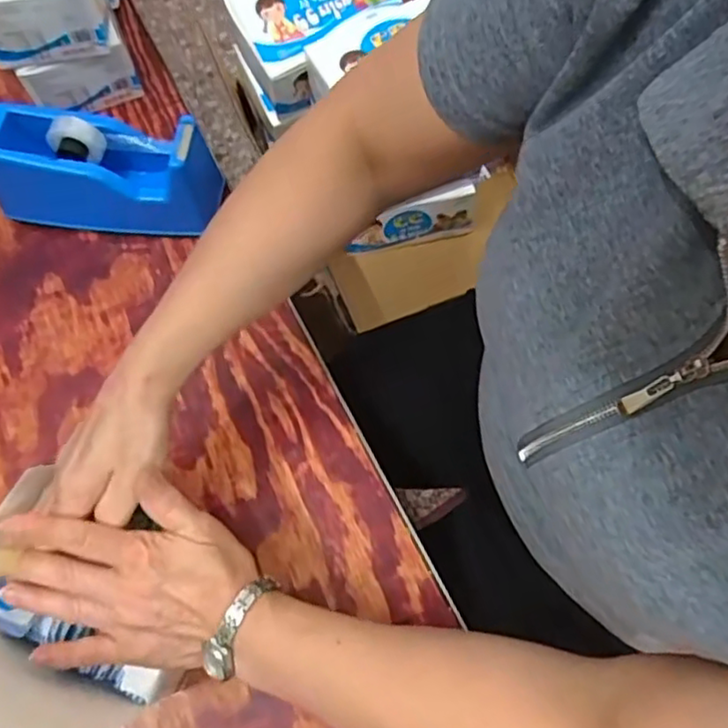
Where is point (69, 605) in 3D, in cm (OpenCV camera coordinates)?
(-18.0, 14.7, 39.8)

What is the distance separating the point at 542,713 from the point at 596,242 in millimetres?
213

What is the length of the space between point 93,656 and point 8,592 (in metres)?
0.067

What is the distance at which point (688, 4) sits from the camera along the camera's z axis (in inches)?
8.20

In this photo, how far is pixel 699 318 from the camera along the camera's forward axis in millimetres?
231

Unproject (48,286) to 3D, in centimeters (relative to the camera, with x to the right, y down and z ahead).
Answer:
(-29.9, -7.4, 60.2)

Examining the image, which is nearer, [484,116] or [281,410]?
[484,116]

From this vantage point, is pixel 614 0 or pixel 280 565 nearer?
pixel 614 0

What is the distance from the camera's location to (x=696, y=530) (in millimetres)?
227

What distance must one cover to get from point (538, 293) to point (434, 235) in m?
0.439

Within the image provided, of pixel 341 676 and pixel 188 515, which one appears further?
pixel 188 515

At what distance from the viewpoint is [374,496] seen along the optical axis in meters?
0.524

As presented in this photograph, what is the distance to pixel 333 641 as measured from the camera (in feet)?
1.184

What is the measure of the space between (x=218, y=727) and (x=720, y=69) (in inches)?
18.91

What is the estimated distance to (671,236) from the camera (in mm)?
222

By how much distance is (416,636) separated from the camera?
14.32 inches

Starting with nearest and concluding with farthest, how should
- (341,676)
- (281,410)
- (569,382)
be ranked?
(569,382) < (341,676) < (281,410)

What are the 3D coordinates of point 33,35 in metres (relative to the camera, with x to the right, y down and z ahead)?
(-0.307, -0.304, 0.576)

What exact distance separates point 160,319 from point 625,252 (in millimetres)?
269

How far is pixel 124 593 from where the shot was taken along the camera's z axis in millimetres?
392

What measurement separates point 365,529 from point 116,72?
1.685ft

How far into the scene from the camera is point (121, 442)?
39.0 cm

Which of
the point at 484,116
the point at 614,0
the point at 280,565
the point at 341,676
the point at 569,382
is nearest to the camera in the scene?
the point at 614,0
